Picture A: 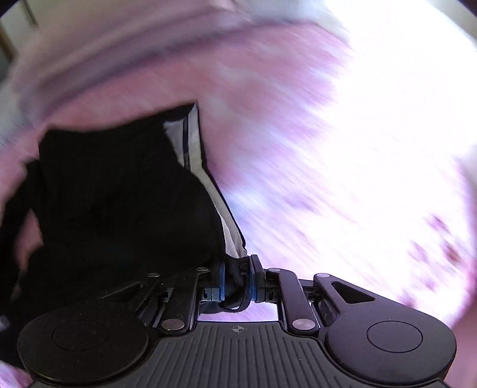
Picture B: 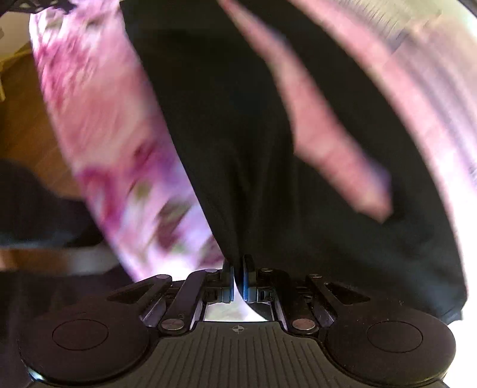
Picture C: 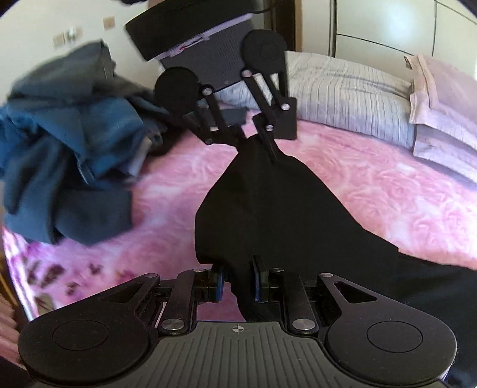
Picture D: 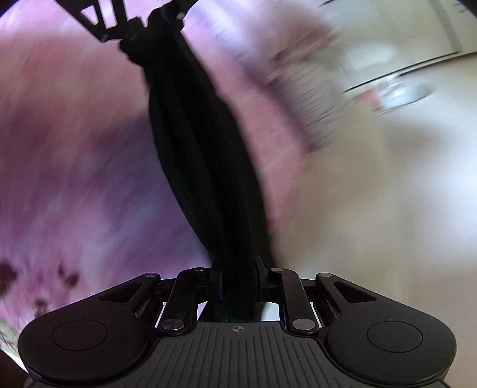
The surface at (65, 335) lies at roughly 43 mm from the camera.
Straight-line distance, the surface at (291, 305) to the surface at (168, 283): 53 mm.
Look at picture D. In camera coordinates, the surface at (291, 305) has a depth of 69 mm.
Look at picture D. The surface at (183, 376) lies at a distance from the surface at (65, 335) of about 37 mm.
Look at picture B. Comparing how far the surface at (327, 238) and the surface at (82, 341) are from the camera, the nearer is the surface at (82, 341).
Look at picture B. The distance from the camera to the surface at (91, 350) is 40 mm.
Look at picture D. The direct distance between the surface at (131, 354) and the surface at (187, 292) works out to 37 mm.
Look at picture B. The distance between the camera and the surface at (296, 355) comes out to 46 mm.
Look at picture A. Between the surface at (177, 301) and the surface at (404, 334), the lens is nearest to the surface at (404, 334).
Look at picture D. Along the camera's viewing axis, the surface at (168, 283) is 91 mm out.
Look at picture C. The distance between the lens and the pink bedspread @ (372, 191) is 386 mm.
